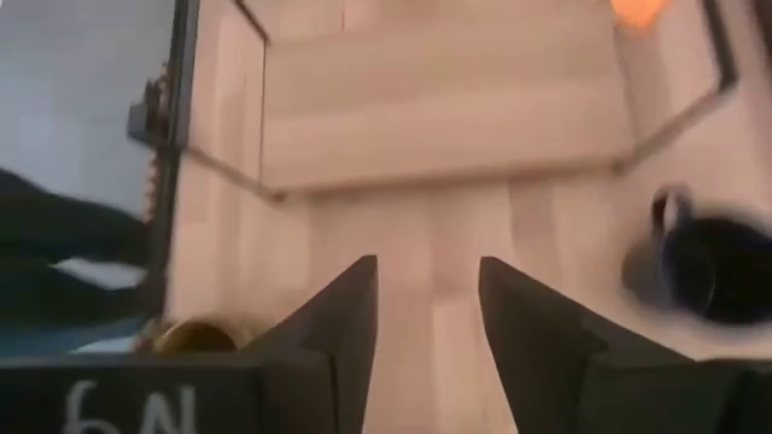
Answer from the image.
Seen from the camera, the handle @ (677,192) lies at a depth of 412 mm.
The sideways correction needed to align the end effector with the handle @ (677,192) is 298 mm to the right.
